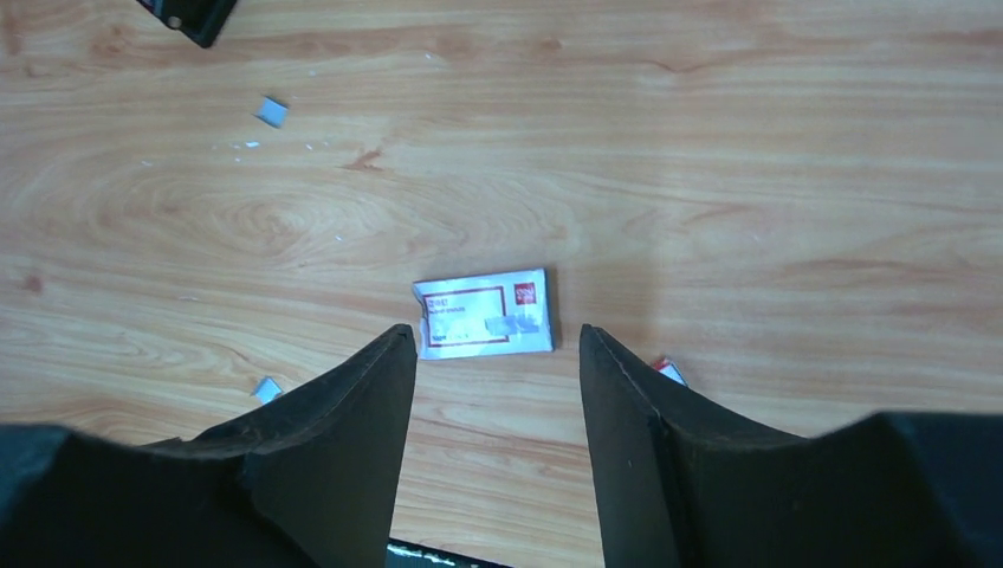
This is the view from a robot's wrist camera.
1. Let's figure out how wide the white-and-red box at pixel column 485, row 312 is. Give it in millimeters. A rough figure will do. Return JSON.
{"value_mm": 37}
2. Length of the white-and-red box at pixel column 485, row 312, in millimeters? A rough figure will do. Return JSON.
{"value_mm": 63}
